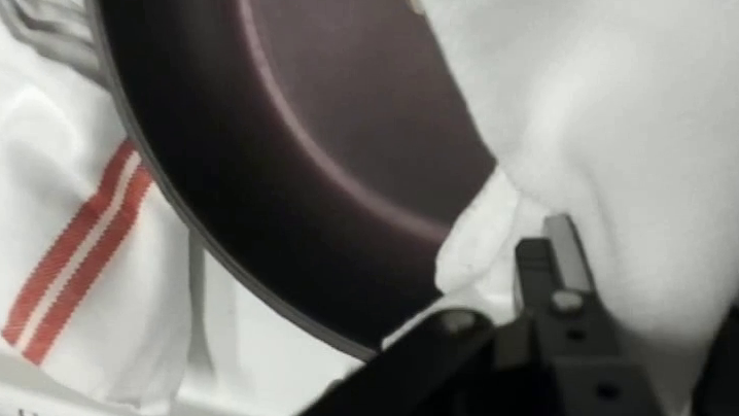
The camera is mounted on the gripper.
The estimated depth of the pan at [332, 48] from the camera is 33.6 cm.
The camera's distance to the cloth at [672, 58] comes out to 12.7 cm.
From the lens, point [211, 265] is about 40.4 cm away.
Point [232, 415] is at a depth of 42.4 cm.
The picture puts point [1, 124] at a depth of 36.3 cm.
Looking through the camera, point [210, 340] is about 42.0 cm away.
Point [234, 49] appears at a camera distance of 35.0 cm.
